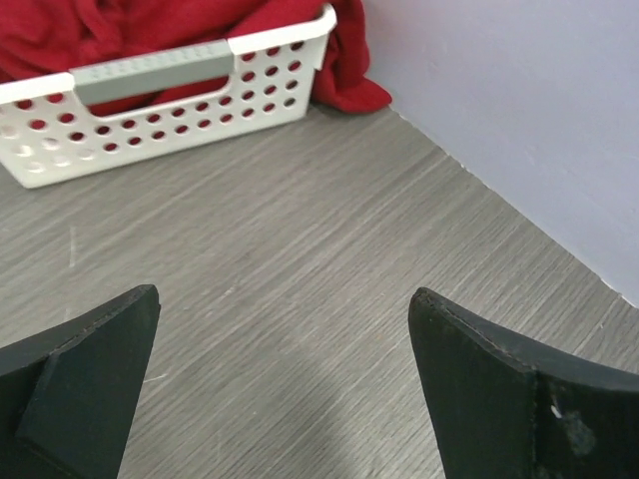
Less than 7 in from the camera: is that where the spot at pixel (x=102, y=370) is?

yes

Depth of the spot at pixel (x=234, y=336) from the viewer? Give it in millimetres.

231 mm

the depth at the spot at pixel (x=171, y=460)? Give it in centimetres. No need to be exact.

20 cm

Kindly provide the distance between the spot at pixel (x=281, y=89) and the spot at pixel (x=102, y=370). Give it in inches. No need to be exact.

8 in

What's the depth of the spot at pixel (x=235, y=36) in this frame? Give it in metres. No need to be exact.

0.24 m

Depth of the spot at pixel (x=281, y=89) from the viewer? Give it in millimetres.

273 mm

